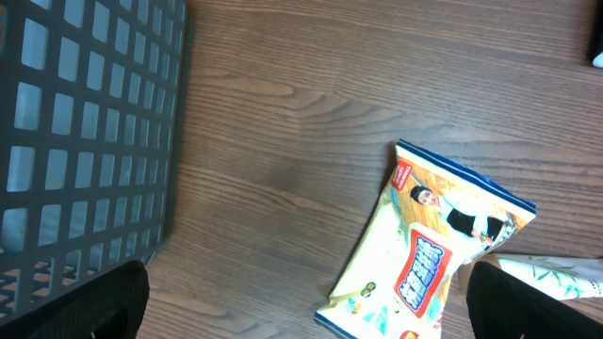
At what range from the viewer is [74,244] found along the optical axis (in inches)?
8.64

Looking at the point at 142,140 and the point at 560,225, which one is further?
the point at 560,225

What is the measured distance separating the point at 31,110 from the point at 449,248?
1.084 ft

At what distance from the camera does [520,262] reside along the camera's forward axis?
0.323 meters

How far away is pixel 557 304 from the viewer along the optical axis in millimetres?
65

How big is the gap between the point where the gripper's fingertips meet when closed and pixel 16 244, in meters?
0.185

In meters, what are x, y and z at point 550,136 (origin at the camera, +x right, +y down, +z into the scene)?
(0.265, -0.037, 0.324)

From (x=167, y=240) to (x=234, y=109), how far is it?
0.588 ft

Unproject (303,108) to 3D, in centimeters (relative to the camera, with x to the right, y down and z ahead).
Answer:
(0.1, -7.3, 36.5)

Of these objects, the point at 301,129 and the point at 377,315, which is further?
the point at 301,129

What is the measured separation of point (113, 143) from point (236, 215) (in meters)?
0.165

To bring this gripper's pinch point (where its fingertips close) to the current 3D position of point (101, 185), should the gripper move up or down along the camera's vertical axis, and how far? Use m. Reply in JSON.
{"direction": "up", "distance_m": 0.021}

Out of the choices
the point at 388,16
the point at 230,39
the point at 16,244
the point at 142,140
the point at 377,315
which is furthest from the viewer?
the point at 230,39

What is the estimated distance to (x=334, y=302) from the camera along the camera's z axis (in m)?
0.333

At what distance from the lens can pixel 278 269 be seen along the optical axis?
0.365 metres

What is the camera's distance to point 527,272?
1.032 feet

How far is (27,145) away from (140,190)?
12.3cm

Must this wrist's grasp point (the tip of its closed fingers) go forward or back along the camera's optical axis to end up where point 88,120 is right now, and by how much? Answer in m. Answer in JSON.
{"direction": "forward", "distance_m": 0.124}

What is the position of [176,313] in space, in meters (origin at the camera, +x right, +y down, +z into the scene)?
(-0.159, 0.181, 0.384)

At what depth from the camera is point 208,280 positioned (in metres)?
0.378

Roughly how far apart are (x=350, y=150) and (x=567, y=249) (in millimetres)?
251

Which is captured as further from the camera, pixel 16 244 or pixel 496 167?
pixel 496 167

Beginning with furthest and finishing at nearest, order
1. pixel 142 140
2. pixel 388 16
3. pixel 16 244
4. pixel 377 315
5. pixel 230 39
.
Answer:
pixel 230 39, pixel 388 16, pixel 377 315, pixel 142 140, pixel 16 244

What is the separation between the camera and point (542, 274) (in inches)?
12.34

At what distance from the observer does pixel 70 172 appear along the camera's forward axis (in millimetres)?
208

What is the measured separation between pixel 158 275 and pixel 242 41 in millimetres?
314

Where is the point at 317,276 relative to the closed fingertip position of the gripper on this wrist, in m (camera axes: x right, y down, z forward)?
(0.018, 0.090, 0.262)
